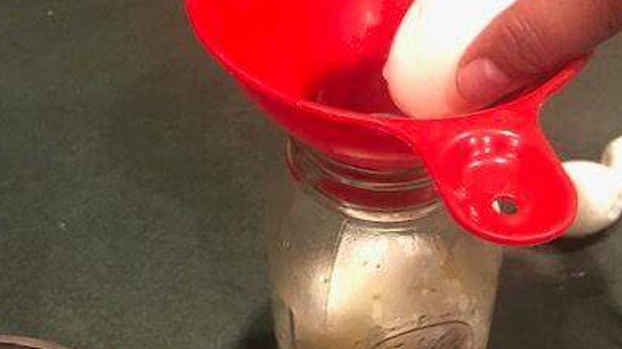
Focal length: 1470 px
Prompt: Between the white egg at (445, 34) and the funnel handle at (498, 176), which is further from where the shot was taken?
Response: the white egg

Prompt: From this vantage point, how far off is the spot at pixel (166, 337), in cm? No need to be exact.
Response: 56 cm

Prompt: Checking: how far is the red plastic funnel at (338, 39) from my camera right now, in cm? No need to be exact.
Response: 49 cm

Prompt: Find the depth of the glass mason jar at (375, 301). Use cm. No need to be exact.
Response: 49 cm

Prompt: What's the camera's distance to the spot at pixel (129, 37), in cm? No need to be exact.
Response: 70 cm

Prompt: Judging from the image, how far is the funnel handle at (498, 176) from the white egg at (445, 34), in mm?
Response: 74 mm

